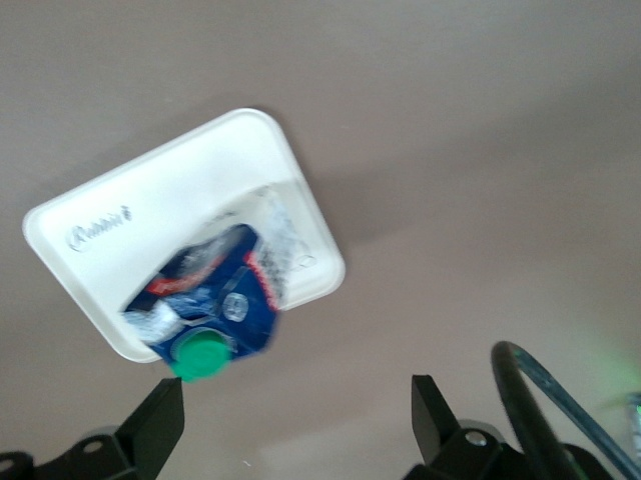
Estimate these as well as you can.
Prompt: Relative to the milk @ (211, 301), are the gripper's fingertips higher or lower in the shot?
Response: Lower.

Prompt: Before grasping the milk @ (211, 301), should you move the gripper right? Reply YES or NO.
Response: NO.

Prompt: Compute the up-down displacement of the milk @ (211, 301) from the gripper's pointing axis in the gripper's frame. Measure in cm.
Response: up 1.8

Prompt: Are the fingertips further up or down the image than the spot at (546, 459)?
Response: Up.

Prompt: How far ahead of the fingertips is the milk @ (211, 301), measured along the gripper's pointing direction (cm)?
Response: 6.2

